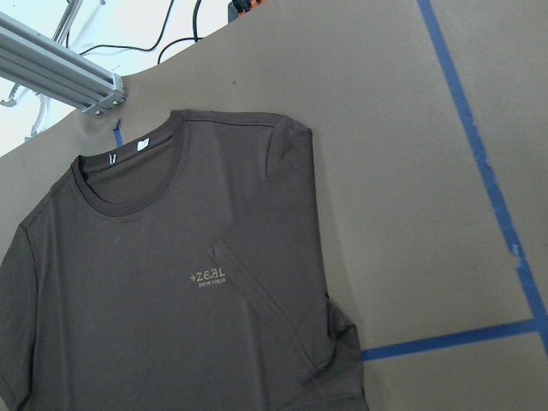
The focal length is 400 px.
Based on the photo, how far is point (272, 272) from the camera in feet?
1.34

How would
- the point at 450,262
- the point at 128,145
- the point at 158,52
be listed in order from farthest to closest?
the point at 158,52 > the point at 128,145 > the point at 450,262

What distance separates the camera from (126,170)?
0.52 m

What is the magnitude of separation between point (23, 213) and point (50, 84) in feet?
0.79

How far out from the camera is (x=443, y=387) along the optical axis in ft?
1.07

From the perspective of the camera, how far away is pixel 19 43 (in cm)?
40.1

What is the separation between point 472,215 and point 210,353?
295 millimetres

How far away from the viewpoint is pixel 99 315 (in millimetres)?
504

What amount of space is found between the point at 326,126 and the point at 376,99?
0.06 metres

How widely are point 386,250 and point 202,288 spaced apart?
20.7cm

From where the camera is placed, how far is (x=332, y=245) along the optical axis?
38.7 centimetres

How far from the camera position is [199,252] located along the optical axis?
45.3 centimetres

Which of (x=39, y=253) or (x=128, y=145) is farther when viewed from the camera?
(x=39, y=253)

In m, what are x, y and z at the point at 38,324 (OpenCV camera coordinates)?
(-0.331, 0.169, 0.552)

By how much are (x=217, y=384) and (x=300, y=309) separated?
124 millimetres

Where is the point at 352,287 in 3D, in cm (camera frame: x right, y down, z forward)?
(7.3, 7.8, 37.3)

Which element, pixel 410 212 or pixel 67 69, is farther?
pixel 67 69

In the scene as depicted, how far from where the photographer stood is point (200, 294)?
44.3 cm

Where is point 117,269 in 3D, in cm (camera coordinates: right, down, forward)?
(-20.0, 8.3, 50.2)

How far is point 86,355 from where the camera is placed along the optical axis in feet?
1.65

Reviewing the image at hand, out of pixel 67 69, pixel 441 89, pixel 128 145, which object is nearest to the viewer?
pixel 441 89

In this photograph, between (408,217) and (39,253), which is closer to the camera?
(408,217)

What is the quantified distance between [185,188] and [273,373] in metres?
0.23
